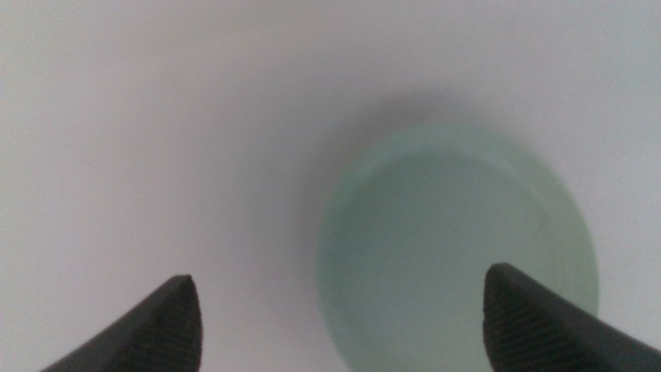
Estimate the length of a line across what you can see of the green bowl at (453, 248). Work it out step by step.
Physical size ≈ 20.5 cm
Opposite edges: (318, 248), (593, 248)
Size in pixels = 593 − 318 = 275 px
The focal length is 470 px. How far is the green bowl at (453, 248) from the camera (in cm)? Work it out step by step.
Depth = focal length × physical size / size in pixels = 470 × 20.5 / 275 = 35.0 cm
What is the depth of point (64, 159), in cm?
29.3
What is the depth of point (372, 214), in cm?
32.1
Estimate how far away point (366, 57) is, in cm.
35.5
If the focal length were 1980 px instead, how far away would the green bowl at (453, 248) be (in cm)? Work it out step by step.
Depth = focal length × physical size / size in pixels = 1980 × 20.5 / 275 = 147.6 cm
